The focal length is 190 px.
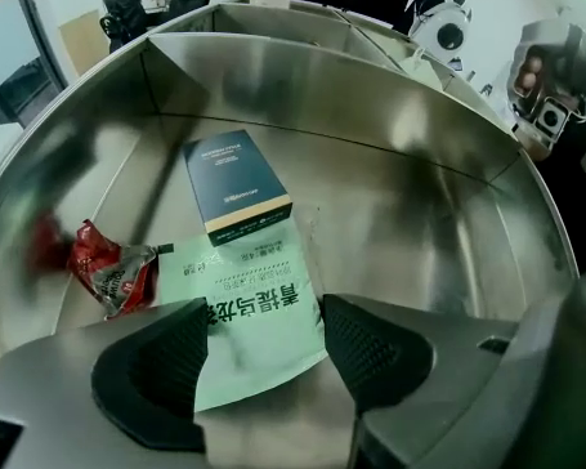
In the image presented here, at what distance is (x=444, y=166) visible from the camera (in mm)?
204

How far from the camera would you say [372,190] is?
0.163m

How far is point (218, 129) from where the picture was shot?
0.484 ft

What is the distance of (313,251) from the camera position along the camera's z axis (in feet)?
0.432

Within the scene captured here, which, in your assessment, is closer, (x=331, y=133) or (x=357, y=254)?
(x=357, y=254)

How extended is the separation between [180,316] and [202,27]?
12.54 inches

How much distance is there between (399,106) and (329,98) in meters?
0.066

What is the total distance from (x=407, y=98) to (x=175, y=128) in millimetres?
209

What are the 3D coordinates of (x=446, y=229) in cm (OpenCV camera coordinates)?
(15.0, 0.0, 16.8)

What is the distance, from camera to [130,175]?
11.2cm

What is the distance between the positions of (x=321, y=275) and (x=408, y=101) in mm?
164

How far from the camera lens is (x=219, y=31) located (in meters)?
0.194

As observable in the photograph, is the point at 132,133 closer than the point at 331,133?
Yes

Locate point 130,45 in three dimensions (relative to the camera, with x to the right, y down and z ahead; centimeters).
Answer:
(-11.5, -13.2, 7.0)

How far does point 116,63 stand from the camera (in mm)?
67

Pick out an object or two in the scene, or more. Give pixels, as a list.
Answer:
- pale green packet [244, 293]
- dark blue box [236, 188]
- red wrapper [103, 268]

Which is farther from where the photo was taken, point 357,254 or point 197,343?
point 357,254

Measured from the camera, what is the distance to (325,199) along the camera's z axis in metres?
0.148
